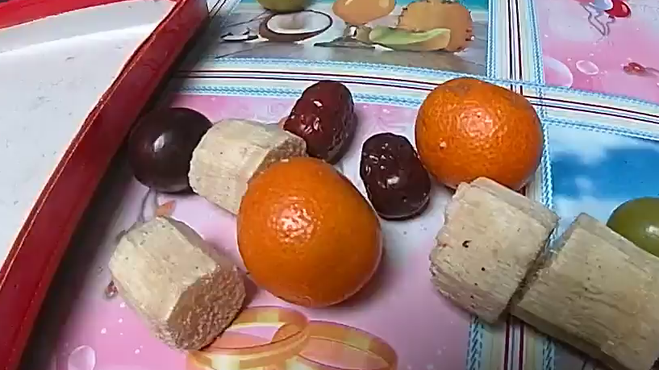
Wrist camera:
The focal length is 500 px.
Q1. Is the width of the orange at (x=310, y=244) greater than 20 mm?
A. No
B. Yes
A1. B. Yes

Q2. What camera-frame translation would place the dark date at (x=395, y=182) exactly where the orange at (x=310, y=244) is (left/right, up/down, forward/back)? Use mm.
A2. Left by 19 mm, then down by 17 mm, then back by 25 mm

